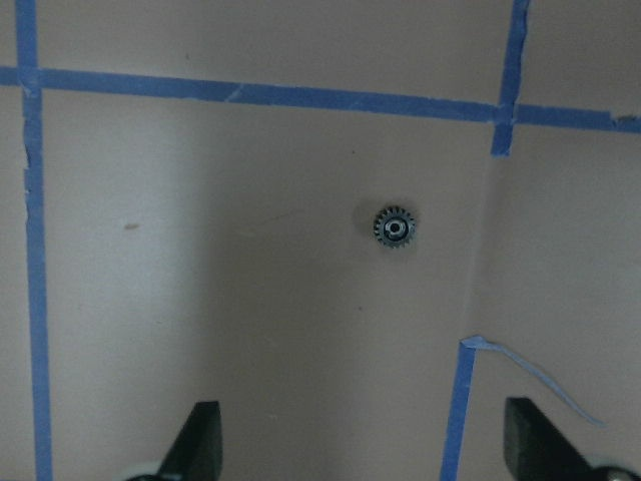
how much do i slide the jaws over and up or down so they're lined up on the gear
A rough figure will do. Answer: Right 25 mm, up 57 mm
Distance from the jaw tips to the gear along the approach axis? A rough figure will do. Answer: 94 mm
